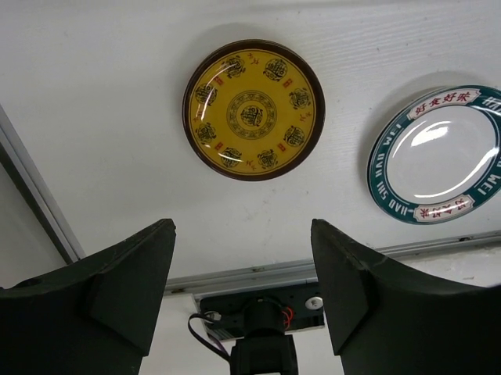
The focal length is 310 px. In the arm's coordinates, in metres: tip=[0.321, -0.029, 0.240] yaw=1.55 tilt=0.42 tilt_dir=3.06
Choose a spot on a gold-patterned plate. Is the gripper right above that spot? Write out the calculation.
Gold-patterned plate: pixel (254, 103)
Going straight down, the gripper lands at: (242, 120)
Offset right in the image ≈ 0.014 m
Offset up in the image ≈ 0.018 m
Image right, in the arm's axes = (cos(yaw), sin(yaw)) = (cos(1.55), sin(1.55)) = (0.021, 1.000)
Image up, in the arm's axes = (-sin(yaw), cos(yaw)) = (-1.000, 0.021)
Move = offset right × image right + offset up × image up = 0.014 × (0.021, 1.000) + 0.018 × (-1.000, 0.021) = (-0.018, 0.014) m
Goal = tip + move = (0.321, -0.029) + (-0.018, 0.014) = (0.303, -0.015) m
Distance to move = √((-0.018)² + 0.014²) = 0.023 m
Lined up (within 0.02 m)? 0.023 ≥ 0.02, so no
